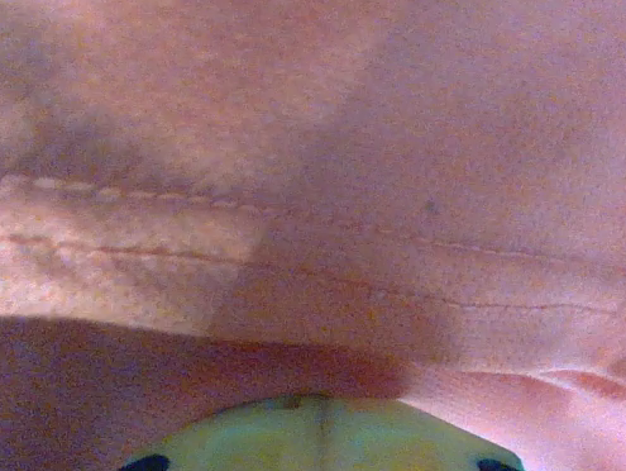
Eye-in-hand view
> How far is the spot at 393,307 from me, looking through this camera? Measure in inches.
3.0 in.
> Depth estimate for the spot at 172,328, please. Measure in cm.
6.8 cm.
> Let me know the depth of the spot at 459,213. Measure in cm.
7.7 cm.
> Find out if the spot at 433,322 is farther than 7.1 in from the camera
No.
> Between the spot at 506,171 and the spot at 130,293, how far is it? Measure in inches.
2.4 in.
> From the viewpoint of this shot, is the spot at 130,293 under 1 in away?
No.
